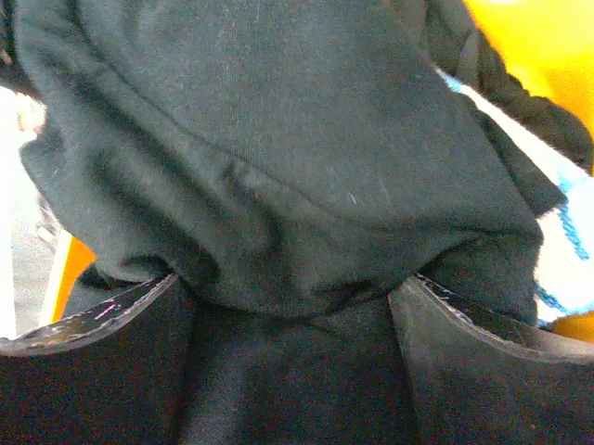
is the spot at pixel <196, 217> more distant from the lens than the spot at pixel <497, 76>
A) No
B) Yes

A)

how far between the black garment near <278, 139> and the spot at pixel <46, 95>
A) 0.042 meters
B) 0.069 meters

B)

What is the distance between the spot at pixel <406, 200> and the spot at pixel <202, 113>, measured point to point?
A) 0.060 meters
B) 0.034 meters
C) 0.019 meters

A)

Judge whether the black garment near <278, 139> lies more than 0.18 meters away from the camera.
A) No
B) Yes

A)

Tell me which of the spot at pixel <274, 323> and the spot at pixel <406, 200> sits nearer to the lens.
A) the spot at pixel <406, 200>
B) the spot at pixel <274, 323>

A)

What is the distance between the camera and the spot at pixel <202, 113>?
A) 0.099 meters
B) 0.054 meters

A)

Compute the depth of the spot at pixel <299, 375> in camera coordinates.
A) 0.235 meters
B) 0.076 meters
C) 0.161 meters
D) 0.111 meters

D)

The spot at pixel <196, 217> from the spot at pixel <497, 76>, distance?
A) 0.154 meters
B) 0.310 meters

A)

